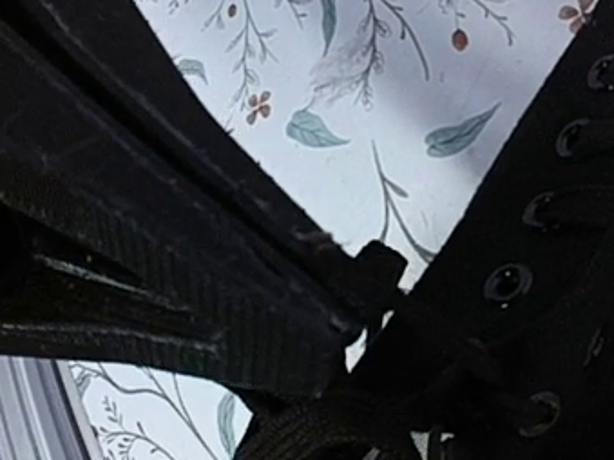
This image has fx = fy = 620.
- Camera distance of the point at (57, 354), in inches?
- 3.7in.
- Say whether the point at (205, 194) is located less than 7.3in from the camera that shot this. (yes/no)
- Yes.
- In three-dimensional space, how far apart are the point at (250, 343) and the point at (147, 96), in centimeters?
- 3.4cm.
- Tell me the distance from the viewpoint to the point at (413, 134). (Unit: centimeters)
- 19.3cm.
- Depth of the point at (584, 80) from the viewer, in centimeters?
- 11.8cm.
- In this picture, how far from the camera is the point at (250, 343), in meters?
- 0.078m.
